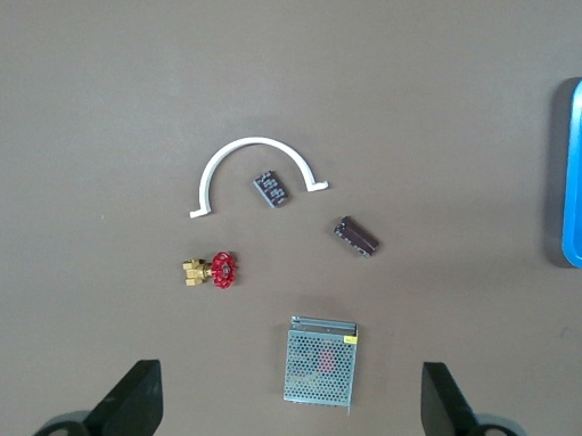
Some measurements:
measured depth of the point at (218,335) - 0.68 m
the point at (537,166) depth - 0.60 m
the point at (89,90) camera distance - 0.65 m
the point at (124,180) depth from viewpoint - 0.67 m
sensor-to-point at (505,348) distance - 0.64 m
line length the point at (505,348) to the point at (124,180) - 0.62 m
